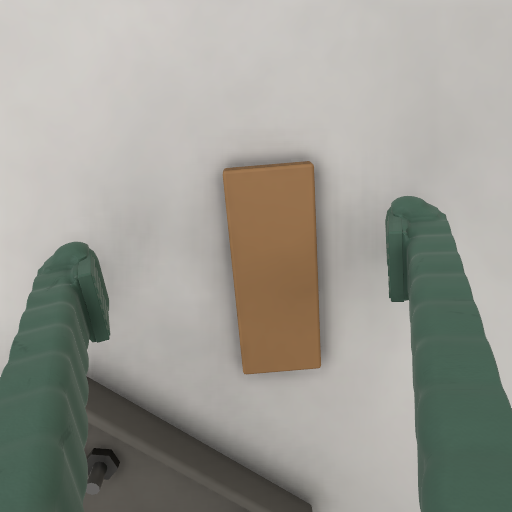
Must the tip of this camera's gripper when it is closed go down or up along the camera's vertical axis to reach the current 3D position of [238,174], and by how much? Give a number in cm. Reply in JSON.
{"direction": "up", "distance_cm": 4.4}

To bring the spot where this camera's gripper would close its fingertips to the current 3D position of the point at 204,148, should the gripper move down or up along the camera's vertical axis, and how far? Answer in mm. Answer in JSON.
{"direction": "up", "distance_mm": 60}

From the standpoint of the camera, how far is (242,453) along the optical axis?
1.073ft

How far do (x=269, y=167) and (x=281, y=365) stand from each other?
124 millimetres

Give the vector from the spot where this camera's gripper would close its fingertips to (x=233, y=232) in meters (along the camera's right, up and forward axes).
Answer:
(-0.007, 0.014, 0.025)

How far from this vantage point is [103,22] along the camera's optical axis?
0.232 m

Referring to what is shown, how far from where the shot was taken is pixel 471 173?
0.865 feet

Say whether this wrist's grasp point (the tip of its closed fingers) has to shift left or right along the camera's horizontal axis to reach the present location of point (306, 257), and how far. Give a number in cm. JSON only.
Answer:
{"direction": "right", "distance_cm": 3.5}

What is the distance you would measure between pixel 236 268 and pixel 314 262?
45 millimetres

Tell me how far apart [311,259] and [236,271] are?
1.74 inches

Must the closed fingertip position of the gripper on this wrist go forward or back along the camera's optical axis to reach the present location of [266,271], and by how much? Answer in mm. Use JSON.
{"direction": "forward", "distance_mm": 34}

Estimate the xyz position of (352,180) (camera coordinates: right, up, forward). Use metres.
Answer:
(0.055, 0.043, 0.263)

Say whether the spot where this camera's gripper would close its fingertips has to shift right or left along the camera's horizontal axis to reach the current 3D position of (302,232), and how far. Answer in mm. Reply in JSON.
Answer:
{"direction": "right", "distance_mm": 32}

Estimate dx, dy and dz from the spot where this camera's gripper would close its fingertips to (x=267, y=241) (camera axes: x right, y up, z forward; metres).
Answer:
(0.013, 0.009, 0.028)

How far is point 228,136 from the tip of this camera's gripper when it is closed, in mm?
69

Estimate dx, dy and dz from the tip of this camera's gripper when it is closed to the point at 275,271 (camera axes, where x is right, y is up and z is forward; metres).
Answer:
(0.017, -0.009, 0.034)

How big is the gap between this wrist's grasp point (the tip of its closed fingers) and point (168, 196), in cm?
6.3

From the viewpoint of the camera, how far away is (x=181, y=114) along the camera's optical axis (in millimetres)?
248

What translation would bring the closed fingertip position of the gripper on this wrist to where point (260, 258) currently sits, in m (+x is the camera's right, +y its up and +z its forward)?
(0.009, -0.001, 0.031)

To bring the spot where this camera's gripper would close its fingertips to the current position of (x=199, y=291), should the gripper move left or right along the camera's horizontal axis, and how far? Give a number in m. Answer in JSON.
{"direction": "left", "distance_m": 0.029}
